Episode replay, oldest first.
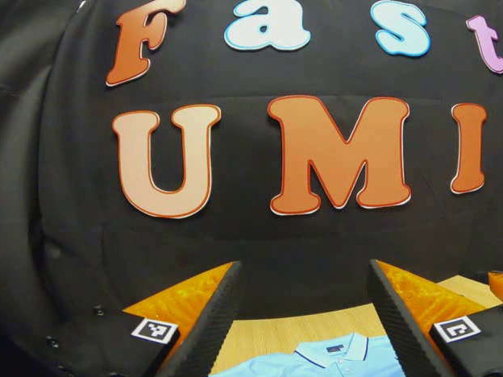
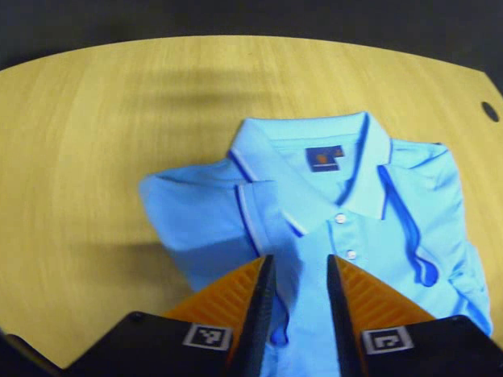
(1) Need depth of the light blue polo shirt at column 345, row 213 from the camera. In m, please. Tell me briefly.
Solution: Estimated at 0.22 metres.
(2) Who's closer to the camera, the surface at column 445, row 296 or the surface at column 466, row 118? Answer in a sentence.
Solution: I'd say the surface at column 445, row 296.
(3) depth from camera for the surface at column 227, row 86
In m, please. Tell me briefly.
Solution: 0.26 metres from the camera.
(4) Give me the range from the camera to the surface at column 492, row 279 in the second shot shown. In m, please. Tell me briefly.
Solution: Roughly 0.20 metres.
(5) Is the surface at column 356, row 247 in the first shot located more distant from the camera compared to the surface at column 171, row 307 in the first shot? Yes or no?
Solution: yes
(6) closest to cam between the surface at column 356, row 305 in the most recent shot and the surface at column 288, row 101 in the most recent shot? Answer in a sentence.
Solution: The surface at column 356, row 305 in the most recent shot sits closer.
